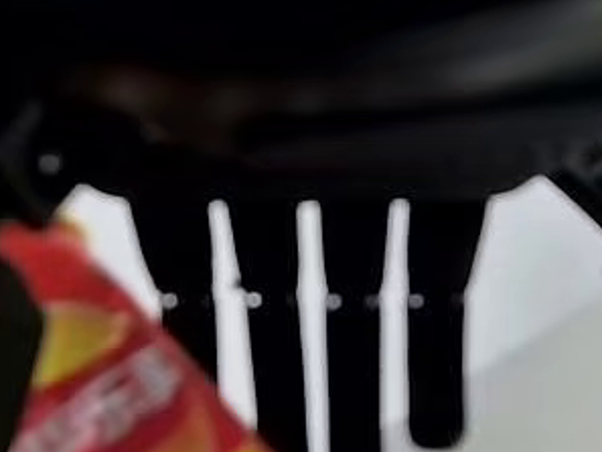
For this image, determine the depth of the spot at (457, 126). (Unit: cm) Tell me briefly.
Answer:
The depth of the spot at (457, 126) is 6.4 centimeters.
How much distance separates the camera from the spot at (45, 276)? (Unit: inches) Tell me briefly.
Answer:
The camera sees the spot at (45, 276) at a depth of 5.0 inches.
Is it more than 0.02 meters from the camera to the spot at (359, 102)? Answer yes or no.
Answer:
Yes
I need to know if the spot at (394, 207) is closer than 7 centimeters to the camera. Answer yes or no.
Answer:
No
